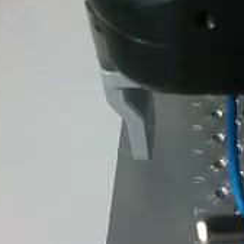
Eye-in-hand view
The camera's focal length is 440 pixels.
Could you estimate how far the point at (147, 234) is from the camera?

23.3 centimeters

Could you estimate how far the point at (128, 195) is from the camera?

25.1 centimeters

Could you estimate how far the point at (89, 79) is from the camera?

36.5 centimeters

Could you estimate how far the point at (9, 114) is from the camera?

35.9 centimeters

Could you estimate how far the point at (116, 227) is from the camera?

24.0 centimeters

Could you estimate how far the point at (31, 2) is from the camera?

45.0 centimeters

